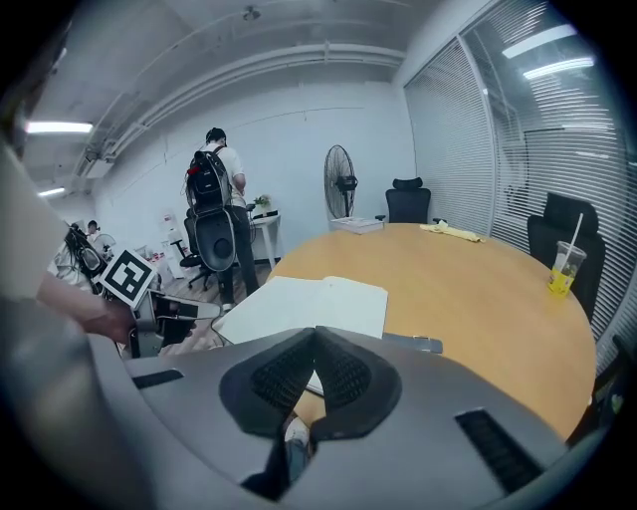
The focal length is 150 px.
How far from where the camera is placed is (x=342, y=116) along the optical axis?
1.593 meters

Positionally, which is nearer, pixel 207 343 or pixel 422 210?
pixel 207 343

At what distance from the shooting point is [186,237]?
209.8cm

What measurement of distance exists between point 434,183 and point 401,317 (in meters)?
1.789

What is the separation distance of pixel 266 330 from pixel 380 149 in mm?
2266

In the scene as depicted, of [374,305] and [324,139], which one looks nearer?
[374,305]

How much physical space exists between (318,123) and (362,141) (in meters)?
0.650

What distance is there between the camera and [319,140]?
1729mm

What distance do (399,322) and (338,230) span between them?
2.074 feet

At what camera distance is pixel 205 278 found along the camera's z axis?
1935 mm

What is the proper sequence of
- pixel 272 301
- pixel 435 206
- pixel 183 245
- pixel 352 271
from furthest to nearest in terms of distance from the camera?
1. pixel 183 245
2. pixel 435 206
3. pixel 352 271
4. pixel 272 301

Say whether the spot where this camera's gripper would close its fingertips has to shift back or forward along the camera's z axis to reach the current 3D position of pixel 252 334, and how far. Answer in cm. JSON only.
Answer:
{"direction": "forward", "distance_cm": 10.8}

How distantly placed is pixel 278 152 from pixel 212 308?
2154mm

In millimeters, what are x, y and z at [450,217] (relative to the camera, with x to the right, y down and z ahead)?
(1311, -332, 1173)

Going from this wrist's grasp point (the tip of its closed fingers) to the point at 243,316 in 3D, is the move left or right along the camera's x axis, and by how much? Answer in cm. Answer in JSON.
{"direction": "left", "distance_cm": 13.3}

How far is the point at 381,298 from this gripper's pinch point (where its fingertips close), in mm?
201

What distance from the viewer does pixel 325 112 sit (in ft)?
5.195

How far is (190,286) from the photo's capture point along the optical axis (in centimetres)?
190.1

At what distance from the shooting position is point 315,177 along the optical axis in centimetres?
190.5

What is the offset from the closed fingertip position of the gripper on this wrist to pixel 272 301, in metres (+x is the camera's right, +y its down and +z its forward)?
(-0.085, 0.050, 0.187)

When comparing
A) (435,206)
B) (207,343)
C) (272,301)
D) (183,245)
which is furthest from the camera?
(183,245)

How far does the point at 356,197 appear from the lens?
6.311ft

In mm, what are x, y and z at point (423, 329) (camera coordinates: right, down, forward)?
(164, 120, 188)

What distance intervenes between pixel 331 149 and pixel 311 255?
1436 mm

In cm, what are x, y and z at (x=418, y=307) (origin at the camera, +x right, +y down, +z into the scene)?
(18.2, 10.1, 23.1)

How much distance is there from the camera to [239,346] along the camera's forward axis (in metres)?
0.068
